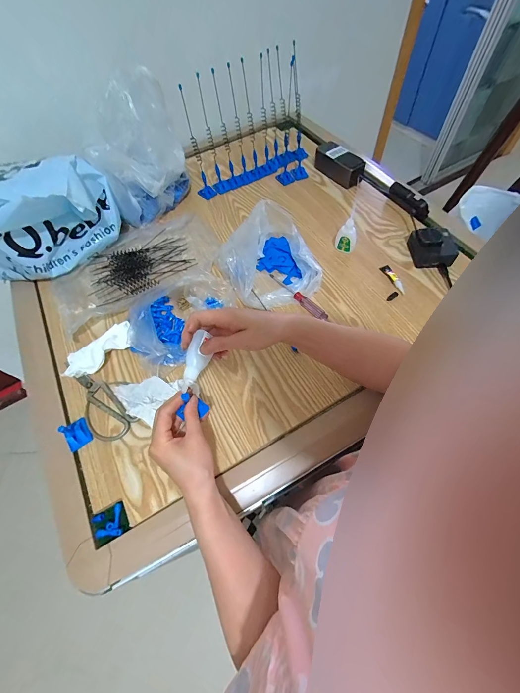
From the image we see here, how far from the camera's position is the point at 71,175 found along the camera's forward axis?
513 millimetres

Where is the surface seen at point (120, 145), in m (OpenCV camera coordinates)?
(-0.289, -0.416, 0.607)

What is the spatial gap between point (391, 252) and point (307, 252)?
20.6 centimetres

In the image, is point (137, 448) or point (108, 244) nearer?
point (137, 448)

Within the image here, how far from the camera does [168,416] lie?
1.149 feet

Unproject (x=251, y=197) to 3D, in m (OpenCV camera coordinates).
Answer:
(-0.021, -0.379, 0.744)

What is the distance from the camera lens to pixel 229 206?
0.737 metres

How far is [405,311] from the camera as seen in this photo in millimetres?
555

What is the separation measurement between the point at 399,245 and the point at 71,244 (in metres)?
0.709

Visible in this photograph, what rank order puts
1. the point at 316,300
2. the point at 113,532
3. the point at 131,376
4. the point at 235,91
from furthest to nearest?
the point at 235,91 → the point at 316,300 → the point at 131,376 → the point at 113,532

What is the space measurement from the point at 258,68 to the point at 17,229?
0.592 meters

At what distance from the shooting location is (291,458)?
1.501ft

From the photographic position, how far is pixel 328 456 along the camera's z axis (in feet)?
1.498

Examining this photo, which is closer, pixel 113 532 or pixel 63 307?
pixel 113 532

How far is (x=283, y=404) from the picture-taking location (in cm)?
48.2

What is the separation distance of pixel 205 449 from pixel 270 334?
0.160m

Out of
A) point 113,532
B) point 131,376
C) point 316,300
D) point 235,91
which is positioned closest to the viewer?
point 113,532

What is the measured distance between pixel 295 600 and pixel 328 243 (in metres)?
0.624

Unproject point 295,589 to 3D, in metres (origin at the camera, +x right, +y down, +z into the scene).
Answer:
(0.032, 0.222, 0.267)

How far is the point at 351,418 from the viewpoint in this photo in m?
0.474

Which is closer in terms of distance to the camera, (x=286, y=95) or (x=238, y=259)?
(x=238, y=259)

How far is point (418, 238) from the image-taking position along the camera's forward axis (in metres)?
0.586

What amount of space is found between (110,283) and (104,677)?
156.5 centimetres
